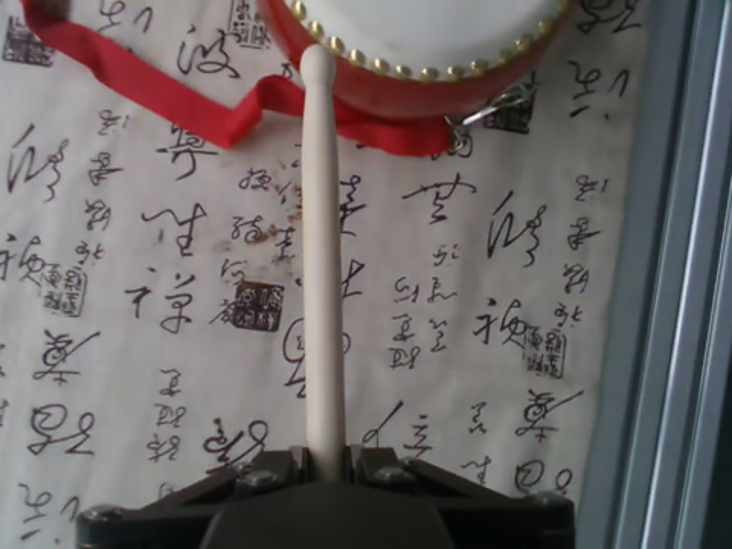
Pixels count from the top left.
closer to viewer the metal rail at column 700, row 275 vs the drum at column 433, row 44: the drum
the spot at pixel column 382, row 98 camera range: 0.360 meters
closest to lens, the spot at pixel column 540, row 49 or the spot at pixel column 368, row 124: the spot at pixel column 540, row 49
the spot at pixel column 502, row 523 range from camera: 0.119 meters
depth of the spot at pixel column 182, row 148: 0.431 meters
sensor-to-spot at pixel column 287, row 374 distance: 0.435 meters
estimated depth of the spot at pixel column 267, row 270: 0.435 meters
